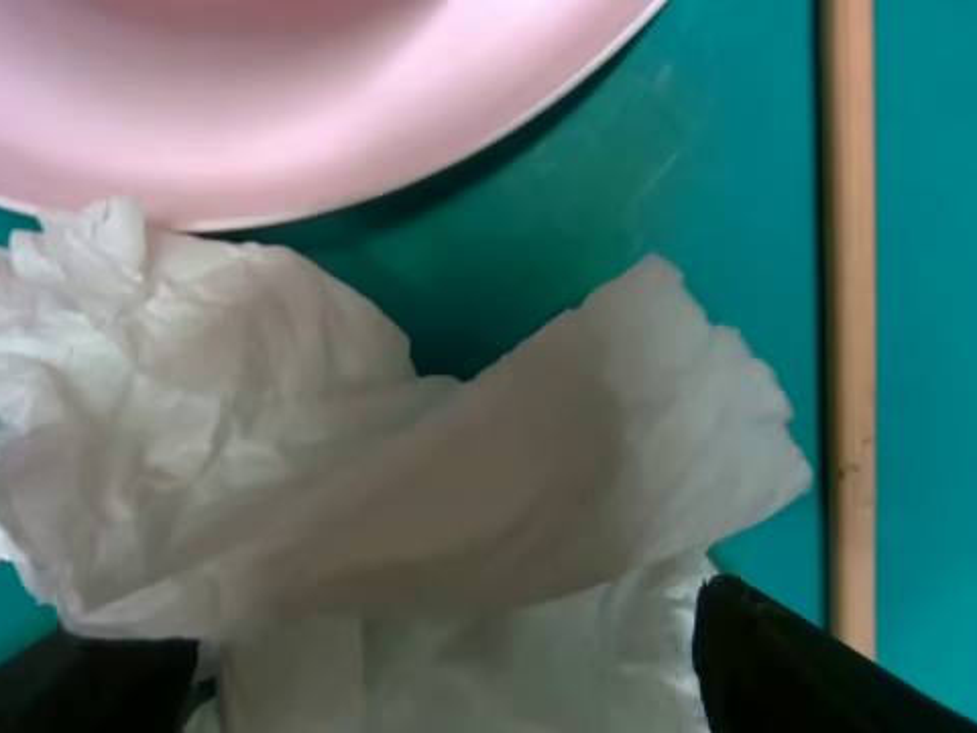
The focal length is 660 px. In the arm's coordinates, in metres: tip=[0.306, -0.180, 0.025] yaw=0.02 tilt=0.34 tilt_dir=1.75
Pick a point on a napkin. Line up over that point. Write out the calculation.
Napkin: at (347, 489)
Going straight down, the gripper lands at: (453, 531)
Gap right in the image ≈ -0.010 m
Gap up in the image ≈ 0.024 m
Image right, in the arm's axes = (cos(yaw), sin(yaw)) = (cos(0.02), sin(0.02)) = (1.000, 0.020)
Image up, in the arm's axes = (-sin(yaw), cos(yaw)) = (-0.020, 1.000)
Move = gap right × image right + gap up × image up = -0.010 × (1.000, 0.020) + 0.024 × (-0.020, 1.000) = (-0.010, 0.024) m
Goal = tip + move = (0.306, -0.180) + (-0.010, 0.024) = (0.296, -0.156) m
Distance to move = √((-0.010)² + 0.024²) = 0.026 m
Lined up before the move (within 0.02 m)? 0.026 ≥ 0.02, so no
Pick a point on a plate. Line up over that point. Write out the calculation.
Plate: at (204, 102)
Going straight down, the gripper lands at: (453, 531)
Gap right in the image ≈ -0.042 m
Gap up in the image ≈ 0.075 m
Image right, in the arm's axes = (cos(yaw), sin(yaw)) = (cos(0.02), sin(0.02)) = (1.000, 0.020)
Image up, in the arm's axes = (-sin(yaw), cos(yaw)) = (-0.020, 1.000)
Move = gap right × image right + gap up × image up = -0.042 × (1.000, 0.020) + 0.075 × (-0.020, 1.000) = (-0.044, 0.074) m
Goal = tip + move = (0.306, -0.180) + (-0.044, 0.074) = (0.262, -0.106) m
Distance to move = √((-0.044)² + 0.074²) = 0.086 m
Lined up before the move (within 0.02 m)? 0.086 ≥ 0.02, so no
